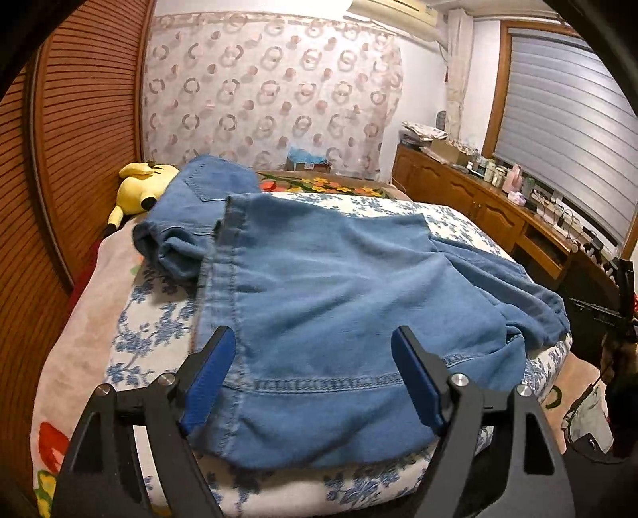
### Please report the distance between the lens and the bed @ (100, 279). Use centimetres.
49.2 centimetres.

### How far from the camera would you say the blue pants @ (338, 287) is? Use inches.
8.5 inches.

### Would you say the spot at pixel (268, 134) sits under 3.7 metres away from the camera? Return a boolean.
True

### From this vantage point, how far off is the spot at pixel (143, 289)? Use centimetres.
21.3 centimetres.

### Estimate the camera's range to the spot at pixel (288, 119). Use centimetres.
169.4 centimetres.

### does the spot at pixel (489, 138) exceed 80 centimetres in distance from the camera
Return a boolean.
True

